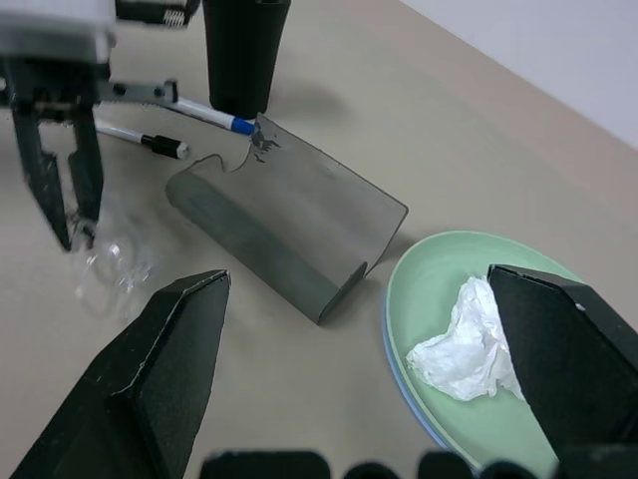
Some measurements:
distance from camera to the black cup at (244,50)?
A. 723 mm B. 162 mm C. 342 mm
C
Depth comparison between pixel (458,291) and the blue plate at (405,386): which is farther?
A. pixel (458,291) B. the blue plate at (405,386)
A
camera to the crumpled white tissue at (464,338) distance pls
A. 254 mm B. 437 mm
A
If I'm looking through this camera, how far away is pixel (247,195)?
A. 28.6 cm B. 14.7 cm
A
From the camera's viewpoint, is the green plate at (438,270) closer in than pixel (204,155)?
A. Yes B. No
A
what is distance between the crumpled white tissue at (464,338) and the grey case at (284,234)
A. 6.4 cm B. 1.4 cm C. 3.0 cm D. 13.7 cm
D
